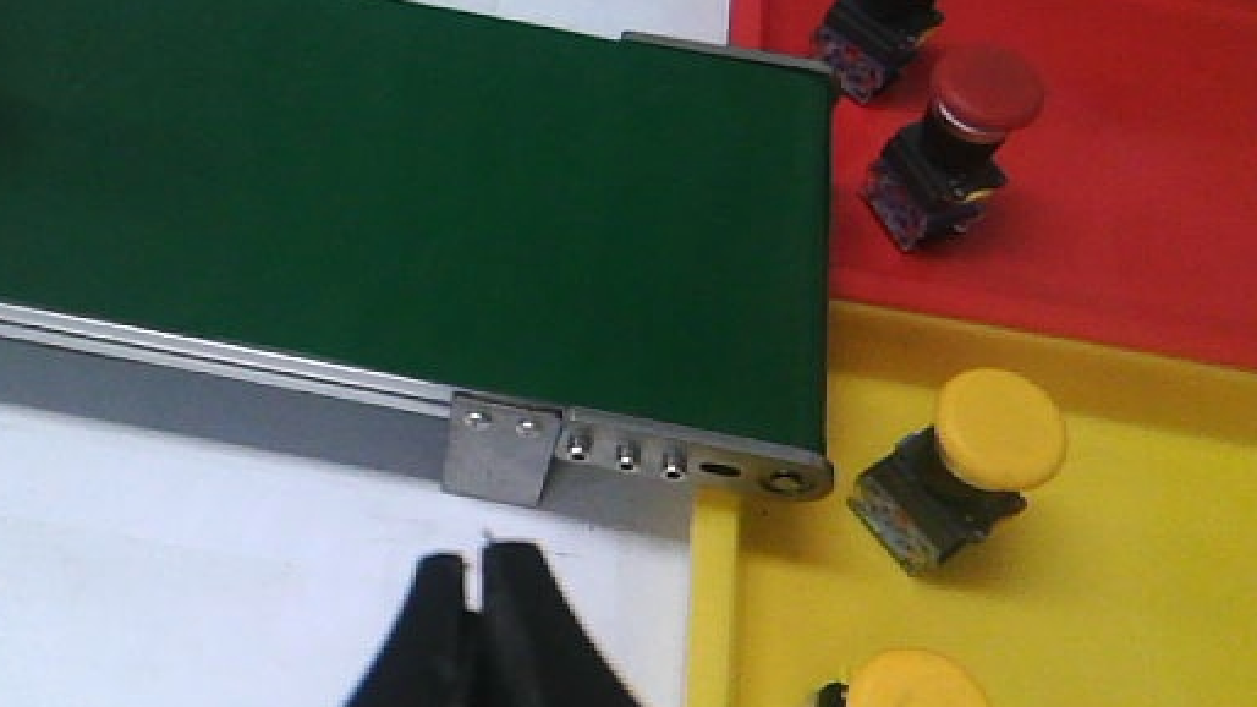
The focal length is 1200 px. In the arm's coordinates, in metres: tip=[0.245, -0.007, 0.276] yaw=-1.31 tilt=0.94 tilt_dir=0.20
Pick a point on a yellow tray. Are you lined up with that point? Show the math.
Yellow tray: at (1104, 612)
Going straight down, the gripper lands: below the image
Gap right in the image ≈ 0.222 m
Gap up in the image ≈ 0.100 m
Image right, in the arm's axes = (cos(yaw), sin(yaw)) = (cos(-1.31), sin(-1.31)) = (0.258, -0.966)
Image up, in the arm's axes = (-sin(yaw), cos(yaw)) = (0.966, 0.258)
Move = gap right * image right + gap up * image up = 0.222 * (0.258, -0.966) + 0.100 * (0.966, 0.258) = (0.154, -0.189) m
New position = tip + move = (0.245, -0.007) + (0.154, -0.189) = (0.399, -0.196) m
Length of the move = sqrt(0.154^2 + (-0.189)^2) = 0.244 m
Lined up (within 0.02 m)? 0.244 >= 0.02, so no
